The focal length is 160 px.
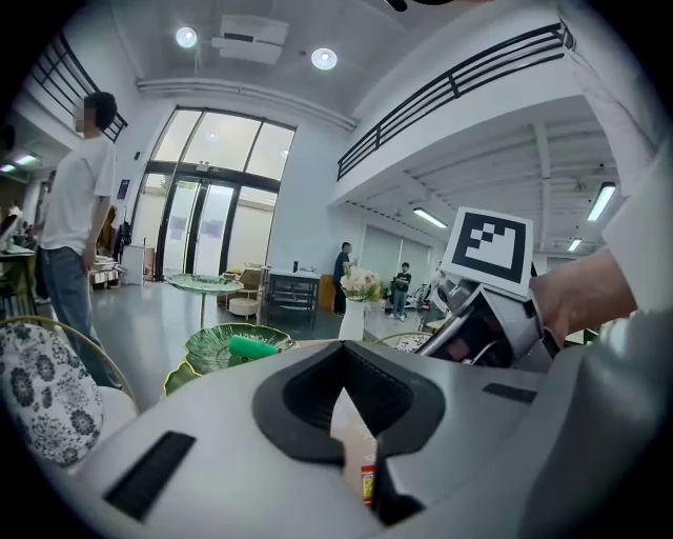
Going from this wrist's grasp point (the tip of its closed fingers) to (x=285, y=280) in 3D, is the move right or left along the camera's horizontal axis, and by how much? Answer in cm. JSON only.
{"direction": "left", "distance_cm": 72.6}

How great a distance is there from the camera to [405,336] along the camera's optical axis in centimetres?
74.4

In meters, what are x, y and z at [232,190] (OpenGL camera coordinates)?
(-2.410, 1.735, -3.029)

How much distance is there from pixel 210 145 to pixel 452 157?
4889 millimetres

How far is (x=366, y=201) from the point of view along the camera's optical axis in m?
3.767

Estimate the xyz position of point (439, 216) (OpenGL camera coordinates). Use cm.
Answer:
(254.2, 126.9, -356.6)

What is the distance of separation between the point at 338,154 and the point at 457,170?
3.093 meters

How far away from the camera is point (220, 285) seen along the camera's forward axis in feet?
1.006

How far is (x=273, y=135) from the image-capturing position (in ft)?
10.718

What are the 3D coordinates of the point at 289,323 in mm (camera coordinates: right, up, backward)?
(-751, -879, -2292)

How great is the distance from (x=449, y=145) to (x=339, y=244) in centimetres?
313.7

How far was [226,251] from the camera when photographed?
10.187 ft

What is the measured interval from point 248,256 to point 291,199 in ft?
5.411

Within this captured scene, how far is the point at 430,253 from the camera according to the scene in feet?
18.796

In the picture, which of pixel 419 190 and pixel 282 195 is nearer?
pixel 419 190

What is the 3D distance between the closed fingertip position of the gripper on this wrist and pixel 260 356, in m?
0.220

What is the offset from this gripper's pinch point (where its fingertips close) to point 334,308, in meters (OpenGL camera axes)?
(-0.108, -1.013, -3.772)

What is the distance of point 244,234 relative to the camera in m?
3.293

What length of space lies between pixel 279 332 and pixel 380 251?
4659 millimetres

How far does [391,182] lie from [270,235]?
2.723m

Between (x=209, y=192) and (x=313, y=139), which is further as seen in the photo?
(x=313, y=139)

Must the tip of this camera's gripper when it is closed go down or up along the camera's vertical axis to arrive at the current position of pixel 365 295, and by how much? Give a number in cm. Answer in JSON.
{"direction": "down", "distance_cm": 4.3}

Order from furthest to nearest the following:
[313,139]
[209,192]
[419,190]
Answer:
[313,139] → [209,192] → [419,190]

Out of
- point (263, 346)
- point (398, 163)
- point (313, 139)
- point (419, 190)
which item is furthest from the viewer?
point (313, 139)

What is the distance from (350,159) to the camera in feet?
10.986

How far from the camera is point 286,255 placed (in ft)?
11.614

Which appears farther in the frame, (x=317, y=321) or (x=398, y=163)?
(x=317, y=321)
